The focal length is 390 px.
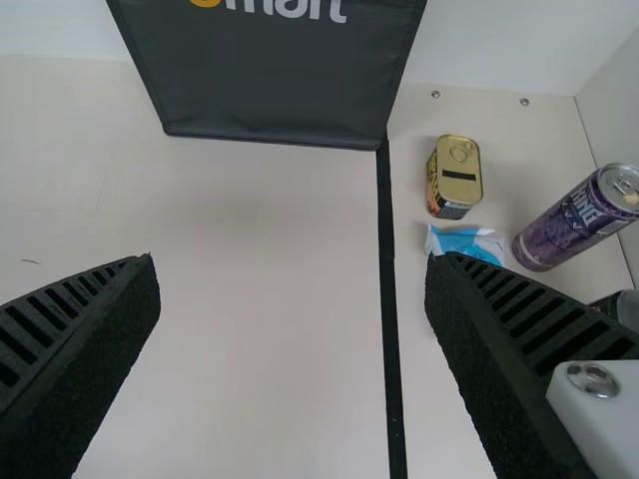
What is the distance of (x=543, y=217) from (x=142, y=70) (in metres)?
0.480

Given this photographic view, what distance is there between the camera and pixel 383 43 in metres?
0.392

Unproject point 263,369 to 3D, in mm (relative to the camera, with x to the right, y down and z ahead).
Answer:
(-60, 137, 409)

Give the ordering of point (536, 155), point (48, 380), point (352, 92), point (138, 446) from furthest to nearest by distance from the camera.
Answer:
point (536, 155) > point (352, 92) > point (138, 446) > point (48, 380)

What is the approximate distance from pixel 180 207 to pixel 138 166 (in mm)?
85

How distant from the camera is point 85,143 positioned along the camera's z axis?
0.511m

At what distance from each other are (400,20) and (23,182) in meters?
0.479

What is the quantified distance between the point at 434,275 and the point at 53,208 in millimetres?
510

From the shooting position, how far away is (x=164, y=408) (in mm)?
387

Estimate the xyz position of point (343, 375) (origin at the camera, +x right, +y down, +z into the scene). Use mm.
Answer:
(25, 144, 413)

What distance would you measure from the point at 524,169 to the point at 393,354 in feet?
1.068

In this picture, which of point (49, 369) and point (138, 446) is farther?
point (138, 446)

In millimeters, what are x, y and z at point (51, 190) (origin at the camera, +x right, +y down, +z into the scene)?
(-332, -60, 479)

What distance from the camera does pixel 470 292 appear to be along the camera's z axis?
9.0 centimetres

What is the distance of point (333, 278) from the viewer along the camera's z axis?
1.498 feet

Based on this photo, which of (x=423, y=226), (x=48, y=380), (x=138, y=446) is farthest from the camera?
(x=423, y=226)

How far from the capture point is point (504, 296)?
0.291 feet

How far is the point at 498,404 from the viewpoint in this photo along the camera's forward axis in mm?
71

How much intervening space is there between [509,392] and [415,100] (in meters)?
0.578

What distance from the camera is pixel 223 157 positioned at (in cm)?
51.6

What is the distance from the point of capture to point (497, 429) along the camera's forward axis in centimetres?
7.1

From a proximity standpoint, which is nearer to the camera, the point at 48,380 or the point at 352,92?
the point at 48,380

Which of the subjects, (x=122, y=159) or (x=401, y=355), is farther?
(x=122, y=159)
